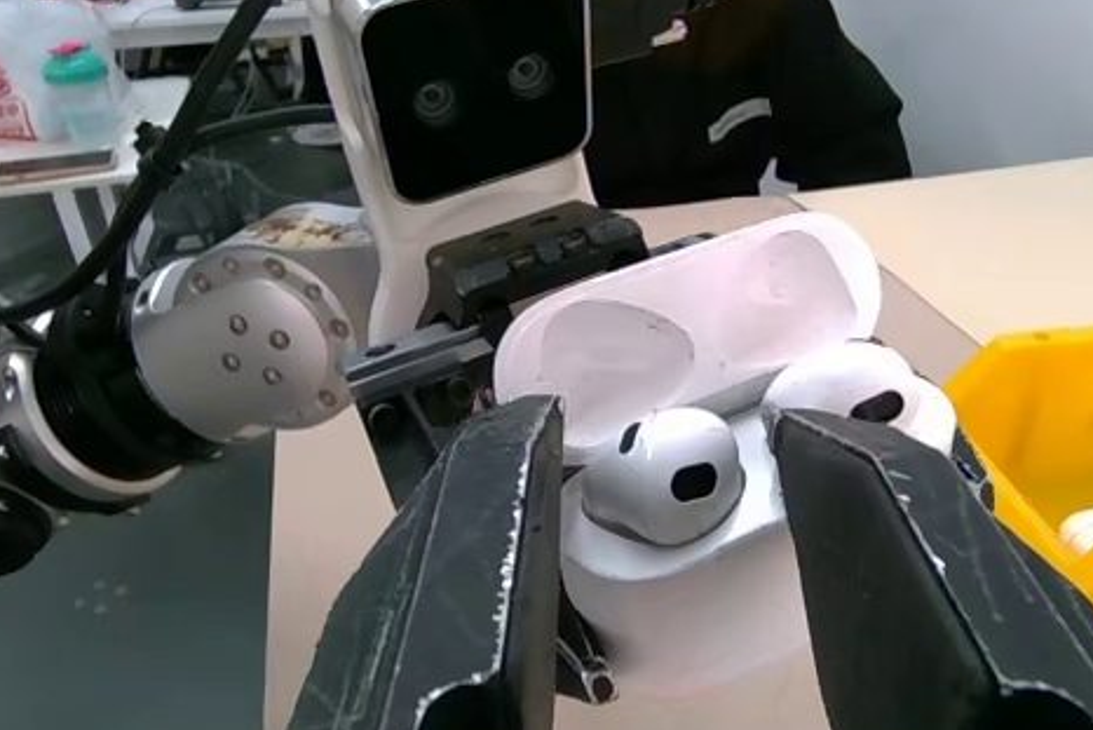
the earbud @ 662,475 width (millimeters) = 18
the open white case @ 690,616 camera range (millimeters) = 111
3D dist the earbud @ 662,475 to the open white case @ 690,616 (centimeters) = 2
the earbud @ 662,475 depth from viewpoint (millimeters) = 106
